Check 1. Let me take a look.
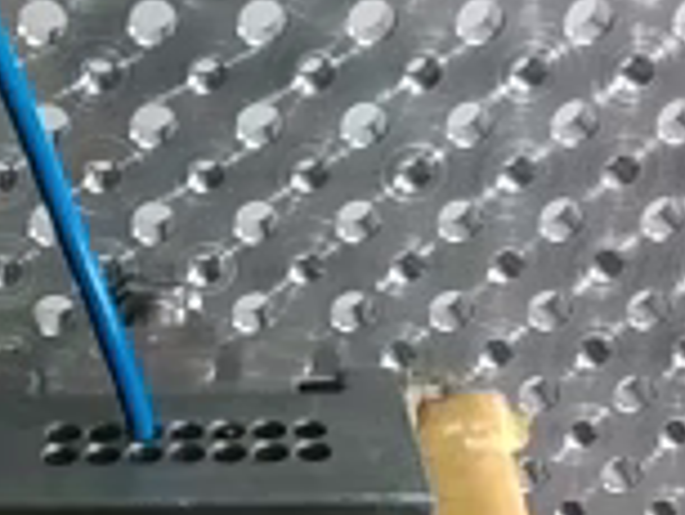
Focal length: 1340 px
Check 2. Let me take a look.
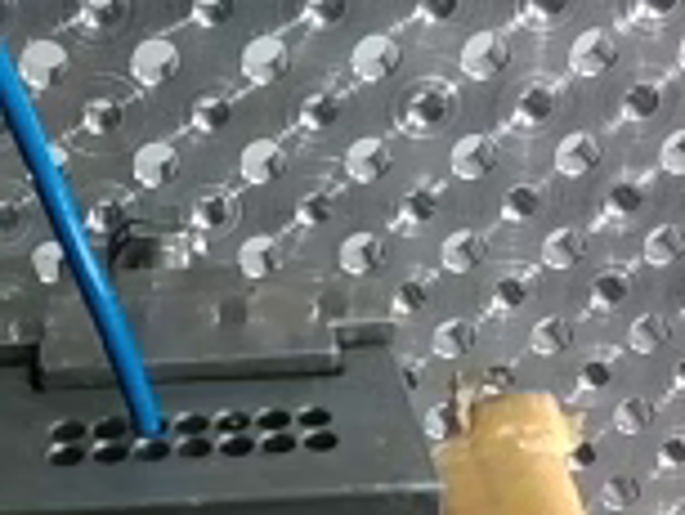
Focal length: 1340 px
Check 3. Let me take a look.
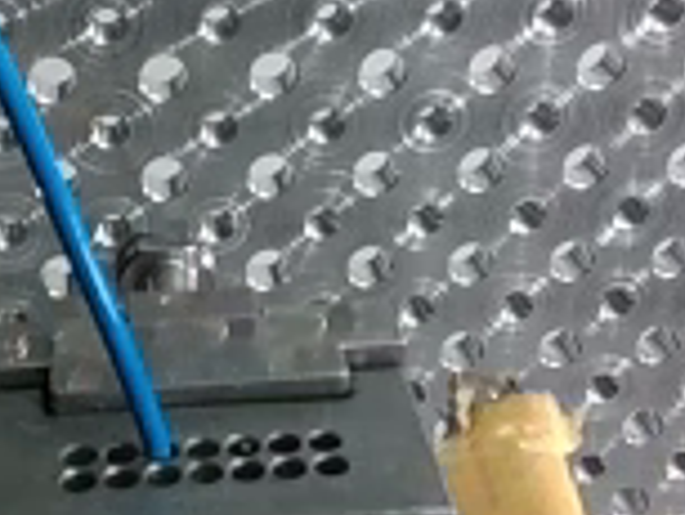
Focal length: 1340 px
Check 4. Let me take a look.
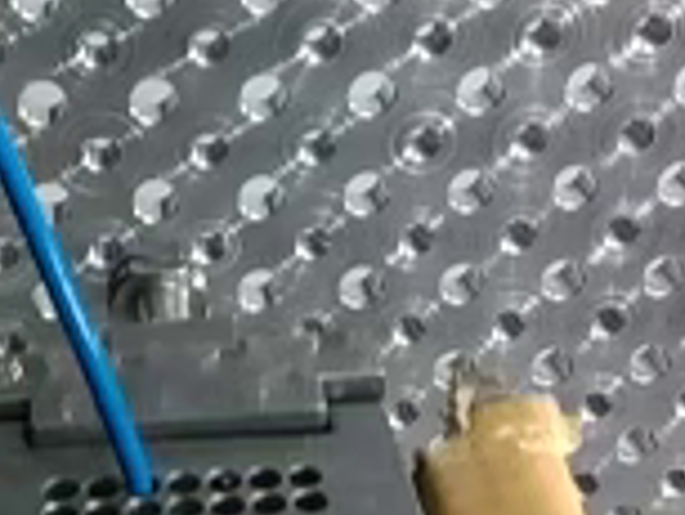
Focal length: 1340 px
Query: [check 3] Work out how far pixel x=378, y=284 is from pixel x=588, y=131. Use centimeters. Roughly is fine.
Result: 5
